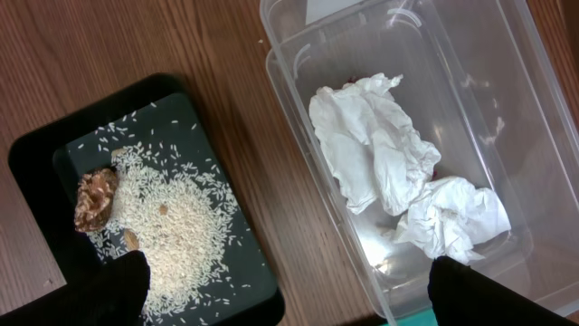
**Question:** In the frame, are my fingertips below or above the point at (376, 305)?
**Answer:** above

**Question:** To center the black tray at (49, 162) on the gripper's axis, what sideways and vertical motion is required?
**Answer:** 25.7 centimeters left, then 6.3 centimeters down

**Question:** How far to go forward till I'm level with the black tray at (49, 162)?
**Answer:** 20.7 centimeters

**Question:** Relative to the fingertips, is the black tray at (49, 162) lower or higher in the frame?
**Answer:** higher

